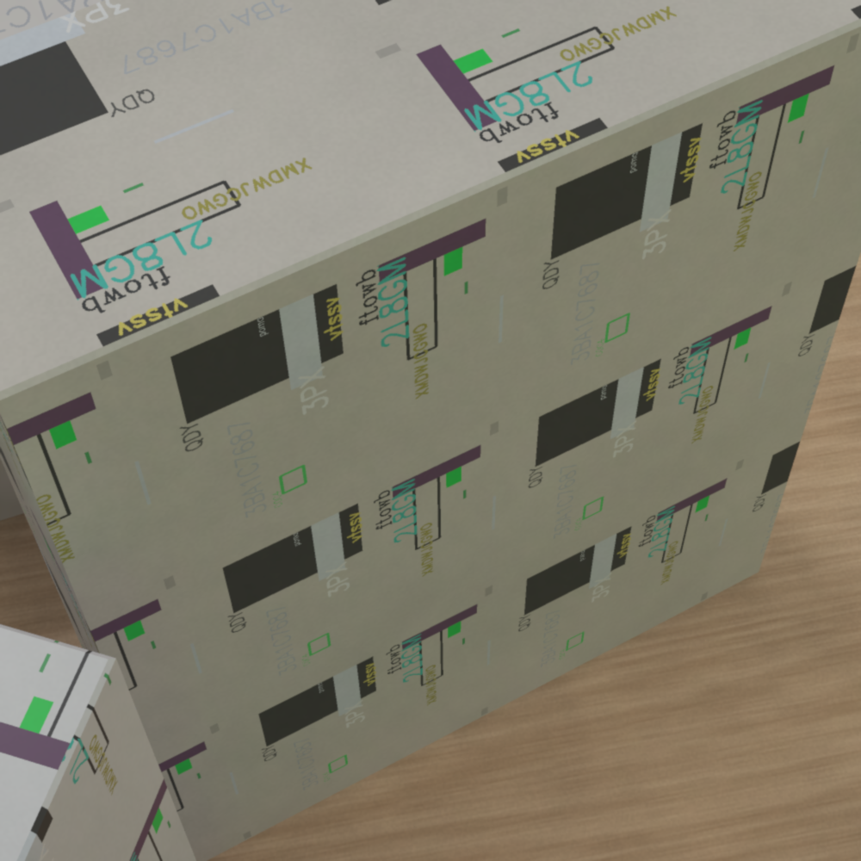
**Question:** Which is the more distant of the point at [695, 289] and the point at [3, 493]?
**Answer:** the point at [3, 493]

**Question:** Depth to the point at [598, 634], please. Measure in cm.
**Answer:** 41.2 cm

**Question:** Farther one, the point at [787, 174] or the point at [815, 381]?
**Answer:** the point at [815, 381]

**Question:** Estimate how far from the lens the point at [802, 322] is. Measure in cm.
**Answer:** 33.6 cm

